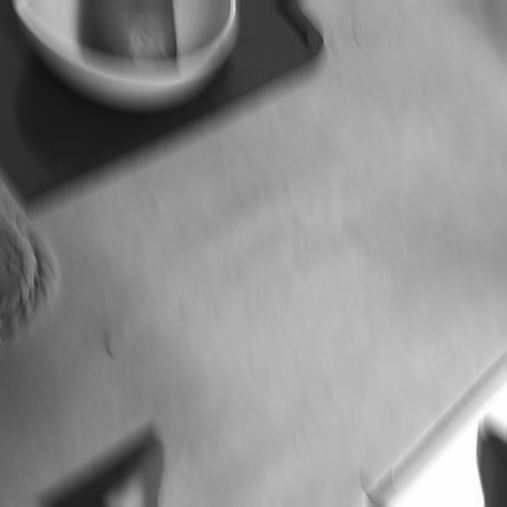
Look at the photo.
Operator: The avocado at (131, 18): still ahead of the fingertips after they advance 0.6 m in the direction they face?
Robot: no
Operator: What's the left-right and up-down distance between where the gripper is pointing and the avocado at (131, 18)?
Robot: 0.108 m to the left, 0.098 m up
